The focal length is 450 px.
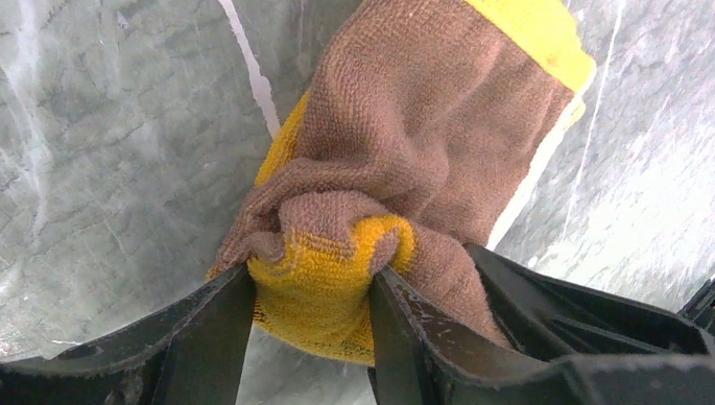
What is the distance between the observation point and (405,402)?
0.263 feet

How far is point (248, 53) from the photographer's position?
0.132 meters

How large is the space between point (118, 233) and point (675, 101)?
33.9 cm

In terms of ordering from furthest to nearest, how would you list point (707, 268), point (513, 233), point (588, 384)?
1. point (707, 268)
2. point (513, 233)
3. point (588, 384)

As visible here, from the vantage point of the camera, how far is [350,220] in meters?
0.131

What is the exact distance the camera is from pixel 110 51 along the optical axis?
0.362 feet

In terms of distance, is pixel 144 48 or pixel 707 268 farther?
pixel 707 268

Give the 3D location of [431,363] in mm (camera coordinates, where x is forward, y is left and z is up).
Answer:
(69, -11, -25)

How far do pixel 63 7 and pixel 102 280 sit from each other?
0.073 m

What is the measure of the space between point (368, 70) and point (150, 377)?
0.328 feet

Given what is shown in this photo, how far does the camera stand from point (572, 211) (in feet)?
0.905

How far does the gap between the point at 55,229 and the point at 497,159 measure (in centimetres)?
15.6

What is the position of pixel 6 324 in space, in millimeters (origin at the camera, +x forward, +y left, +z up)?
(115, 96, -33)

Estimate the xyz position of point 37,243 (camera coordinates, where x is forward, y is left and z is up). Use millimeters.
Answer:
(113, 86, -11)

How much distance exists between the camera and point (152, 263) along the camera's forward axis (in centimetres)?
13.4

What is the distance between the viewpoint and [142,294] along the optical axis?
0.443 feet

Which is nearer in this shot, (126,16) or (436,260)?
(126,16)

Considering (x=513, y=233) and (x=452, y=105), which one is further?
(x=513, y=233)

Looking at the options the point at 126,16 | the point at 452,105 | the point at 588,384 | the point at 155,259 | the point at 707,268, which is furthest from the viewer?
the point at 707,268

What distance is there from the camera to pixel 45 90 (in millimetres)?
105

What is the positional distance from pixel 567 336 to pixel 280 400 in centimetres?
11.3

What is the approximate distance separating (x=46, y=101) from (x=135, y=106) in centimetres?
2.1

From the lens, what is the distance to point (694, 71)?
0.310 m
